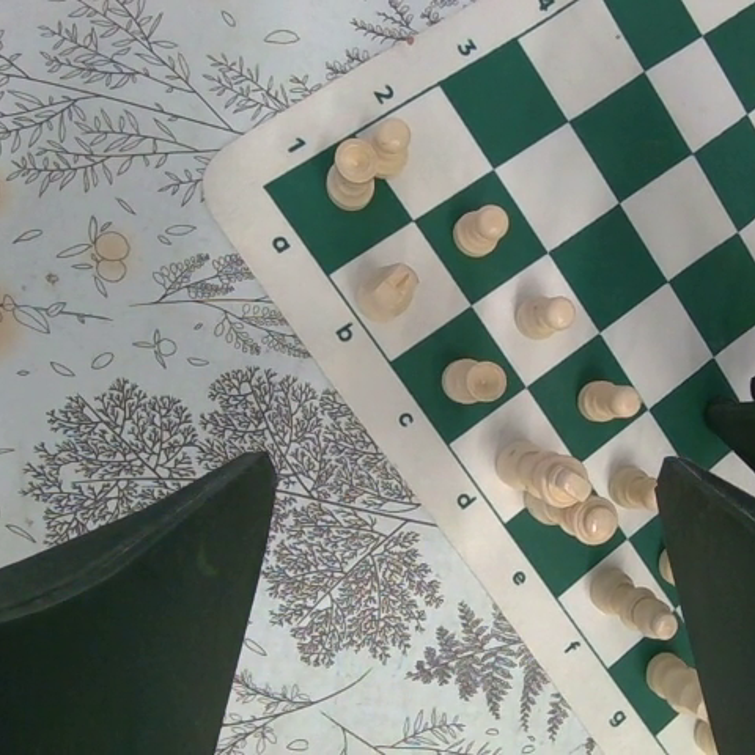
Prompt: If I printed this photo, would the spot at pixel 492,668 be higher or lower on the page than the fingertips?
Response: The spot at pixel 492,668 is lower in the photo.

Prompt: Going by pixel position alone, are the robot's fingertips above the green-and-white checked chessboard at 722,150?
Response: No.

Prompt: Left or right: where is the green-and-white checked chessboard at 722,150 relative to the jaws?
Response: right

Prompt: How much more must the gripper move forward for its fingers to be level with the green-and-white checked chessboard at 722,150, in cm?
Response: I'd say 17.3 cm.

